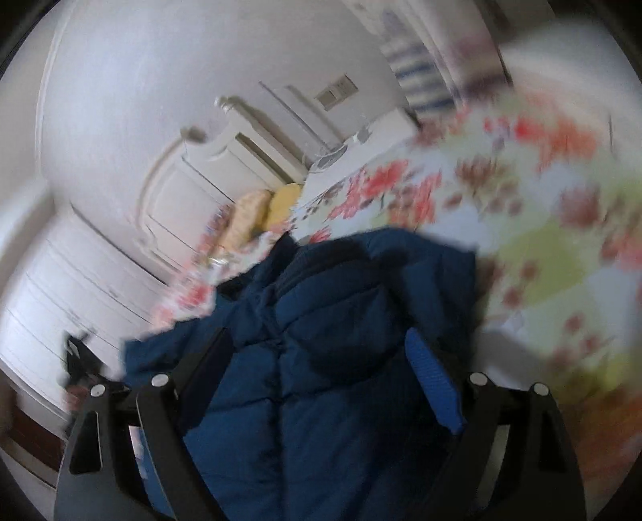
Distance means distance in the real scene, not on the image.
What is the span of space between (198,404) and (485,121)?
0.41 metres

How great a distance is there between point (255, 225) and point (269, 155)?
1.093ft

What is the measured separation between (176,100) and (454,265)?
134.1cm

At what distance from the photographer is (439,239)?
0.21 m

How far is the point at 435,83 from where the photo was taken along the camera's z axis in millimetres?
503

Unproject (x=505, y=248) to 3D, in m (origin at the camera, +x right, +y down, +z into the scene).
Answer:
(0.149, -0.012, 0.159)

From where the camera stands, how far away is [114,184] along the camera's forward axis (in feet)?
4.16

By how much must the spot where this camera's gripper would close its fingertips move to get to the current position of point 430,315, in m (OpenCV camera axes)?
(0.071, -0.002, 0.020)

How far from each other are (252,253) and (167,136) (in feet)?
3.50

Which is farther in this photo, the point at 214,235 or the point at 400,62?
the point at 214,235

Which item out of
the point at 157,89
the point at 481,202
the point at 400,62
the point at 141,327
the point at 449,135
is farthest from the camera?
the point at 141,327

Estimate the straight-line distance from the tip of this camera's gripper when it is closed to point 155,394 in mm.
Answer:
90

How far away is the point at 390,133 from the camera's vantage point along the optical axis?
2.444 ft

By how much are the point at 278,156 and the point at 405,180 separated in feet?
2.94

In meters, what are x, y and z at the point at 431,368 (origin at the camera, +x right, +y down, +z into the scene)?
(0.044, 0.042, 0.085)

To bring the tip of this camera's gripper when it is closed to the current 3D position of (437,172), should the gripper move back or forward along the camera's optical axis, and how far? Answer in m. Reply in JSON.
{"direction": "forward", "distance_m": 0.137}

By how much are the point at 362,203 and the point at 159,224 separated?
165.6cm

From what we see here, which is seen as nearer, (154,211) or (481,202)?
(481,202)

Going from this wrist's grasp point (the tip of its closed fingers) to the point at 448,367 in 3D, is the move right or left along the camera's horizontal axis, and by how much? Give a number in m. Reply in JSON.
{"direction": "right", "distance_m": 0.046}

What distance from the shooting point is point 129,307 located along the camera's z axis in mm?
1788

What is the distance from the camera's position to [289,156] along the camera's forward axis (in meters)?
1.07

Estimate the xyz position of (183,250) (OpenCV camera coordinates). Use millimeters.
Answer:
(-1029, -93, 1660)

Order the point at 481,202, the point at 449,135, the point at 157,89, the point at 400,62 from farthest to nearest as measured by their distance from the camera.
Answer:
the point at 157,89 > the point at 400,62 > the point at 449,135 > the point at 481,202

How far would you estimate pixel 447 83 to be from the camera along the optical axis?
0.28 meters

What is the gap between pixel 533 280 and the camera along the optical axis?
129 millimetres

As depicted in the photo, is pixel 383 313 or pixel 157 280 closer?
pixel 383 313

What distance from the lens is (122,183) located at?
126.1 cm
